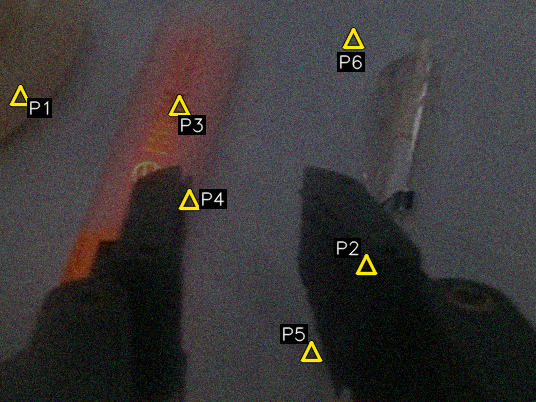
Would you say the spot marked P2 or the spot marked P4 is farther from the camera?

the spot marked P4

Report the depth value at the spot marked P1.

5.1 inches

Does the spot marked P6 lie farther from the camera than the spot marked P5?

yes

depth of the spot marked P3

5.4 inches

